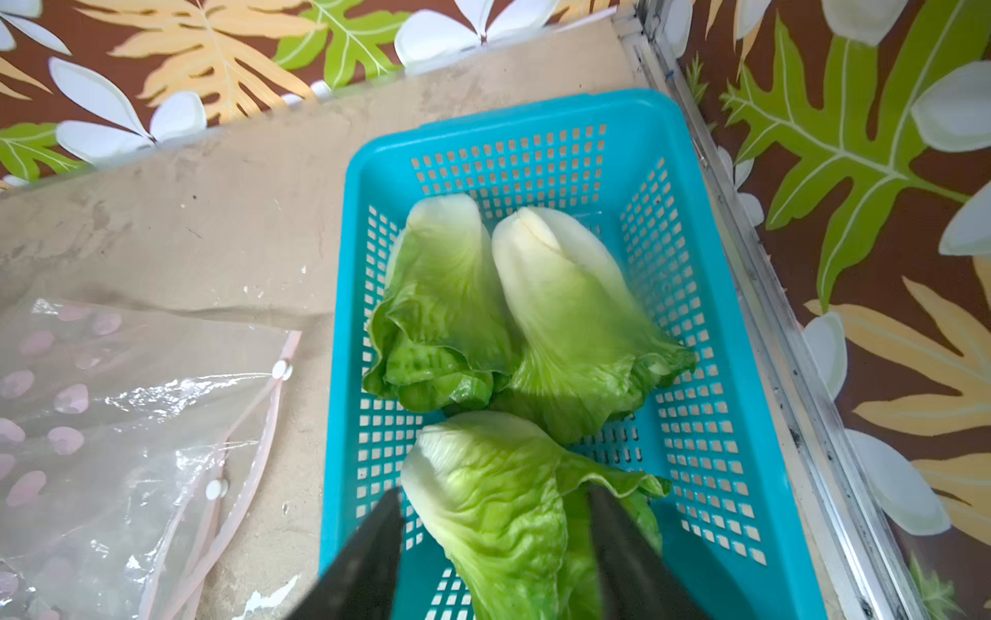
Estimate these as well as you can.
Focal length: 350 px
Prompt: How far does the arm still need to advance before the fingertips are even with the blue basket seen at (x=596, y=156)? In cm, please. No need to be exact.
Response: It's 26 centimetres.

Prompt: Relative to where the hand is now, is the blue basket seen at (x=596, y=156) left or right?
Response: The answer is right.

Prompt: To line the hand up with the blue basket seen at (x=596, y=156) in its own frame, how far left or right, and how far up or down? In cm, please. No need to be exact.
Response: Move 9 centimetres to the right and 6 centimetres up.

